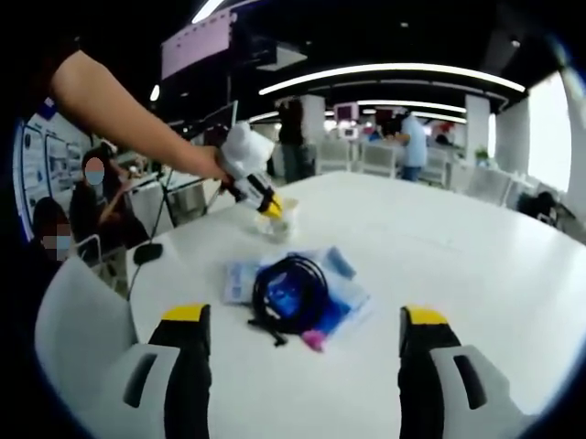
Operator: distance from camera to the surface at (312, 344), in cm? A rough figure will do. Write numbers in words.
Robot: twenty-one centimetres
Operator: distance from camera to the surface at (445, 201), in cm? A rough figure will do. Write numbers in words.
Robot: sixty-four centimetres
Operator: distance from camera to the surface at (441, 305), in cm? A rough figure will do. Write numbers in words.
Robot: twenty-three centimetres
